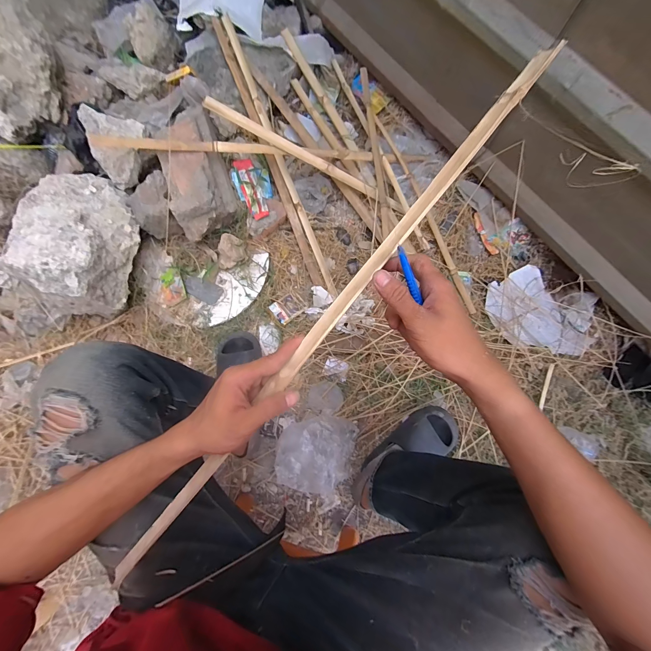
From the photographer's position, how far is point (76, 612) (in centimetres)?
67.6

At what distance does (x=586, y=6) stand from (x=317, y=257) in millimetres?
679

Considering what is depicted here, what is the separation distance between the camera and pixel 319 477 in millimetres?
695

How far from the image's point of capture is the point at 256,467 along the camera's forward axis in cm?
77.8

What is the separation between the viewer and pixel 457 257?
864 mm

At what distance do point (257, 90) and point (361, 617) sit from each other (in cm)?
119.5

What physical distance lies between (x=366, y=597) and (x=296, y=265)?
2.411 feet

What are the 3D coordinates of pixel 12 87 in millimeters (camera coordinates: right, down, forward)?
(-757, -575, 708)

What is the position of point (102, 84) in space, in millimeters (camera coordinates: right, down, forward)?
(-657, -709, 864)

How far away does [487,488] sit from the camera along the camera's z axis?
0.391 meters

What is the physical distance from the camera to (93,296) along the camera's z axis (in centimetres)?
67.3

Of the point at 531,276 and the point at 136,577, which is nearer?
the point at 136,577

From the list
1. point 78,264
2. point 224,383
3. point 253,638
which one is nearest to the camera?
point 224,383

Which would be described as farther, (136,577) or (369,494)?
(369,494)

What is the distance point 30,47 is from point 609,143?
1312 millimetres

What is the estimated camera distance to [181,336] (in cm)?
81.7

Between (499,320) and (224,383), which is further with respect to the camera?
(499,320)

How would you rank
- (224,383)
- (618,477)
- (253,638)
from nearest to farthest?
(224,383) < (253,638) < (618,477)

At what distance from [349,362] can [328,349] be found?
69 mm

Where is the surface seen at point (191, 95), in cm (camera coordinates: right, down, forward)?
(-37.9, -65.1, 83.0)

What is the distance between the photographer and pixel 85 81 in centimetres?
84.7

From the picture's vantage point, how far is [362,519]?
2.441 ft

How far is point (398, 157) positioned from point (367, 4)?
42.2cm
